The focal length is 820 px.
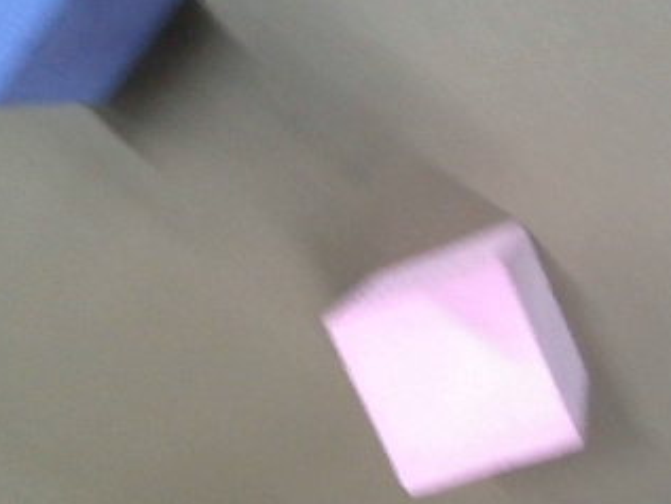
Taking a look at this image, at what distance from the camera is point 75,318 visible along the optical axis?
349 millimetres

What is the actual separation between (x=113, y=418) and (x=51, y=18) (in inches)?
6.60

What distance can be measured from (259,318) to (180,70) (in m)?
0.096

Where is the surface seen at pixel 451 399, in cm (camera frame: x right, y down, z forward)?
(3.5, 4.4, 24.0)

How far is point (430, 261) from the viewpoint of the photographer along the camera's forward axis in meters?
0.284

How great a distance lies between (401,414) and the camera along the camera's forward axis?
0.246m

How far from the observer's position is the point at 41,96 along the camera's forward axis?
285mm

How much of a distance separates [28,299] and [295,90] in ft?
0.468

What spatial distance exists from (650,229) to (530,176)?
46 millimetres

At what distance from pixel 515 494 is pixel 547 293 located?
0.084m

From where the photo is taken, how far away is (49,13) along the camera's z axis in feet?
0.830

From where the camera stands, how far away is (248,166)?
1.031ft

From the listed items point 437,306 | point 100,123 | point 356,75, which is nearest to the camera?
point 437,306

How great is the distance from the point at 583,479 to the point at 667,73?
150 mm

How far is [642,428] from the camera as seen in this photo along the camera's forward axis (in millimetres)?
285

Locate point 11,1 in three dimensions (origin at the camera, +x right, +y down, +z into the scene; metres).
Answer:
(-0.091, -0.071, 0.255)

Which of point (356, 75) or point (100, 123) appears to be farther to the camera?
point (100, 123)

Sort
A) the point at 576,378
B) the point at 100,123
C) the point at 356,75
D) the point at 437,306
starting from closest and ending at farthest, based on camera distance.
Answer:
the point at 437,306 → the point at 576,378 → the point at 356,75 → the point at 100,123

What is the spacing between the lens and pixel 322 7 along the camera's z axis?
29.5cm

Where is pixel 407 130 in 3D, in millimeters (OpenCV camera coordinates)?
(26, -43, 293)

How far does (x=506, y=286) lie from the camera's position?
0.230 meters

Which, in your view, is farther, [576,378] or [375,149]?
[375,149]

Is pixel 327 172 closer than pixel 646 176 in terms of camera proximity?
No
